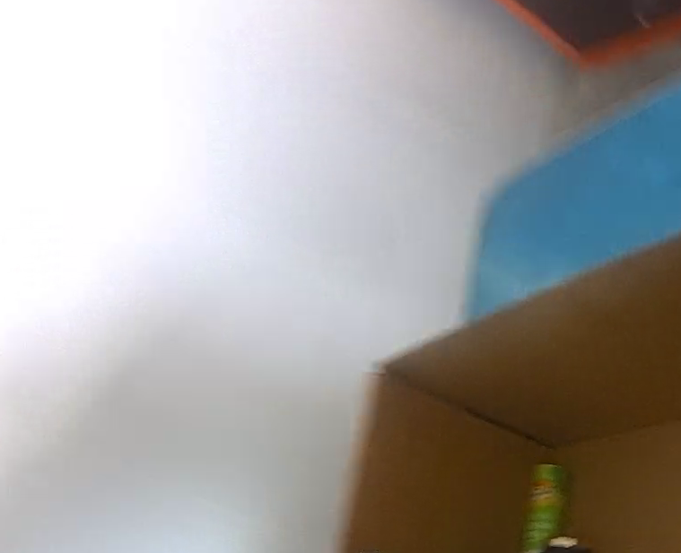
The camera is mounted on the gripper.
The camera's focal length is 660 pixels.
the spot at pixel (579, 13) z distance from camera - 1155mm.
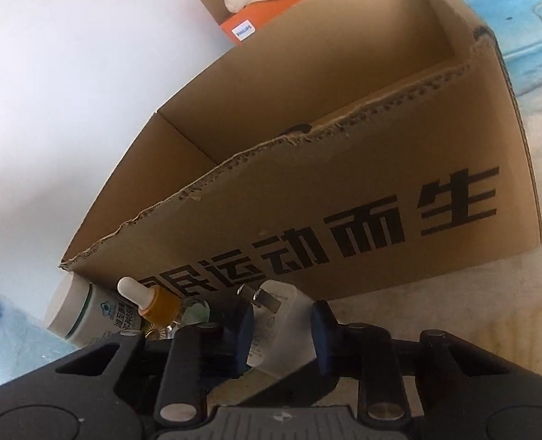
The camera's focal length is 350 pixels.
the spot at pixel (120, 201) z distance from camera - 304mm.
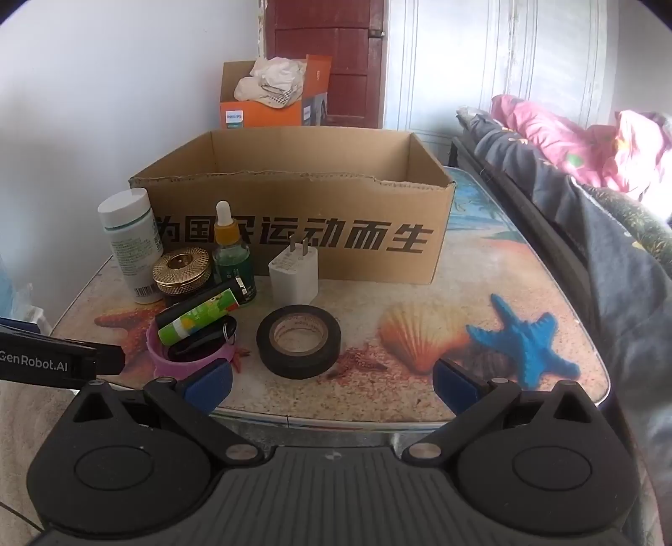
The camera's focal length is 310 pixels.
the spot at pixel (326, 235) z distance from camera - 274mm.
